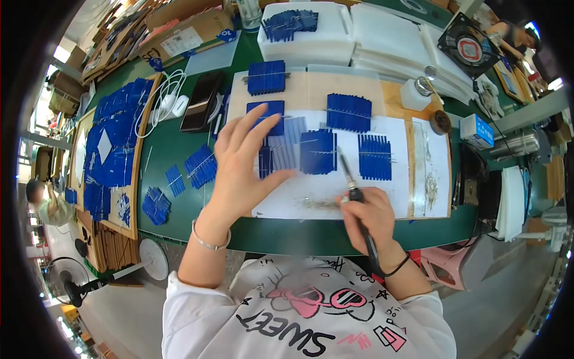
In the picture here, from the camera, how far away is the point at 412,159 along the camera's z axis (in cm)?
31.6

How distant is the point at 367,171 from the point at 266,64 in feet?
0.94

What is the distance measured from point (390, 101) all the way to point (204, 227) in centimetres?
41.4

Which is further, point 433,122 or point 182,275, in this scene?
point 433,122

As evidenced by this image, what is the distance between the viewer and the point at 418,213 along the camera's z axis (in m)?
0.31

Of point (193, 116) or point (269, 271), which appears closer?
point (269, 271)

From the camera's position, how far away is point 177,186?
359mm

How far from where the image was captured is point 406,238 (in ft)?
1.02

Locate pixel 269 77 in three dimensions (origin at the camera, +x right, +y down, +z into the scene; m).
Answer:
(-0.057, -0.202, 0.311)

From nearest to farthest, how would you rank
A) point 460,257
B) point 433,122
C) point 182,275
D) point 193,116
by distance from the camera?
point 182,275
point 433,122
point 193,116
point 460,257

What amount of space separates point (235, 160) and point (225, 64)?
1.101 ft

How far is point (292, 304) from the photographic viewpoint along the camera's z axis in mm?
228

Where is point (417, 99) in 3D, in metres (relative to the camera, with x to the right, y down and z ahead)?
(0.229, -0.159, 0.274)

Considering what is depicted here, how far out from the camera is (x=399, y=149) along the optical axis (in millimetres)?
317

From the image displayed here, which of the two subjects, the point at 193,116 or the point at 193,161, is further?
the point at 193,116

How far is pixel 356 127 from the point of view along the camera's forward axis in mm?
314

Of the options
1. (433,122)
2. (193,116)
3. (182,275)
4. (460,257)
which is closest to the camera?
(182,275)

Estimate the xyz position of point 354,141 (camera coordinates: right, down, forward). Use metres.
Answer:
(0.101, -0.074, 0.318)

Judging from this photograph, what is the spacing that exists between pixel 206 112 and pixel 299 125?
0.20 meters

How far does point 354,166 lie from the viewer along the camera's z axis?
0.32 metres

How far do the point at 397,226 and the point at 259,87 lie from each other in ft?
1.24

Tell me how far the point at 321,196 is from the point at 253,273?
20.7cm

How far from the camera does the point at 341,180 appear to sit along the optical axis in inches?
12.35
